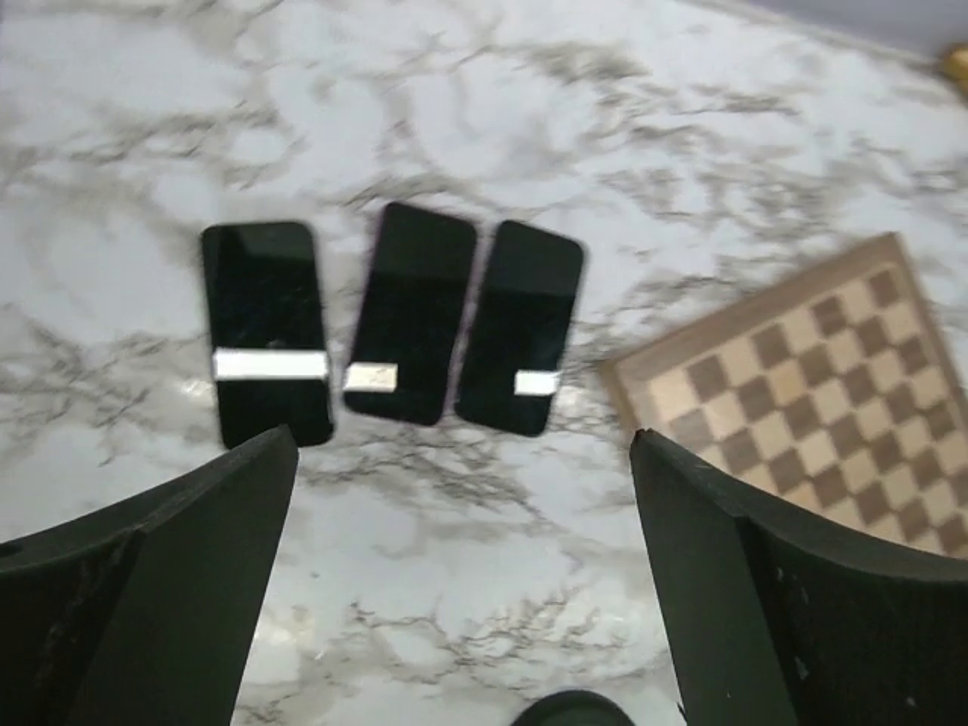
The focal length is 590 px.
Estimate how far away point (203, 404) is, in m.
0.37
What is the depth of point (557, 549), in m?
0.42
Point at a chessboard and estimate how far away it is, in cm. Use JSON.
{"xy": [814, 389], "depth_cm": 45.4}
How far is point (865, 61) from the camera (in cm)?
52.7
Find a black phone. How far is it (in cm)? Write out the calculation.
Location: (398, 371)
Edge pixels: (389, 417), (430, 212)
Size in pixels = √((430 − 389)² + (417 − 212)²) = 209 px
Physical size ≈ 14.3 cm
Distance = focal length × physical size ÷ size in pixels = 590 × 14.3 ÷ 209 = 40.4 cm
